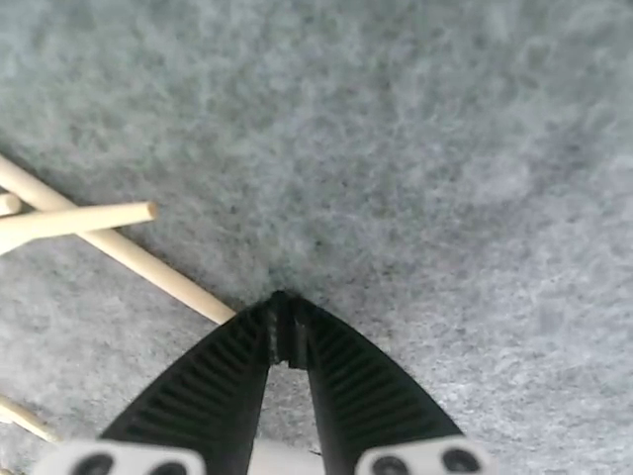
Taking 50 millimeters as the threshold, is the spot at (x=436, y=346) beyond it from the camera? (yes/no)
=> Yes
From the viewpoint of this shot, is the spot at (x=378, y=98) under 40 millimeters away? (yes/no)
=> No
The spot at (x=4, y=101) vs the spot at (x=184, y=279): is the first one farther from the camera? (yes/no)
=> No
